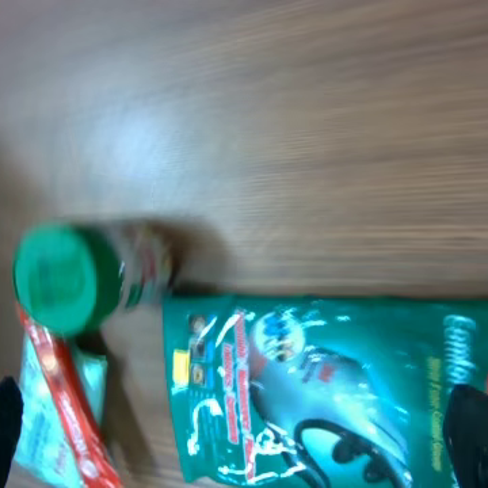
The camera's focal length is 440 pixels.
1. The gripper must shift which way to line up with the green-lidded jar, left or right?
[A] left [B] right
A
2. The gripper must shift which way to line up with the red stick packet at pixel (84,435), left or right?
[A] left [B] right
A
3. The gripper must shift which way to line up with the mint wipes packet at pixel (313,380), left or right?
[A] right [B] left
A
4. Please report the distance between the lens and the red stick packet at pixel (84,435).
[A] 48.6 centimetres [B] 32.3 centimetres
B
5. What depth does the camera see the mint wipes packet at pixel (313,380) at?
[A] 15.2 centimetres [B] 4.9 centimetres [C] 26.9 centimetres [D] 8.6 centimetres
C
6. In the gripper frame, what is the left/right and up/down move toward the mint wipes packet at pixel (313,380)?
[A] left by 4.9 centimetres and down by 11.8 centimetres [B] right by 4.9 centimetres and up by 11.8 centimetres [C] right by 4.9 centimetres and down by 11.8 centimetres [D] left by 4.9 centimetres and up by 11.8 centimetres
C
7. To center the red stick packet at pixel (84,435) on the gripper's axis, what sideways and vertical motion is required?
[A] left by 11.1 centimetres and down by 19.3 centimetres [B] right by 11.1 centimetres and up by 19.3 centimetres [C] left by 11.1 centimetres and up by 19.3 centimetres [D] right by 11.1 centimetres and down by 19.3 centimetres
A
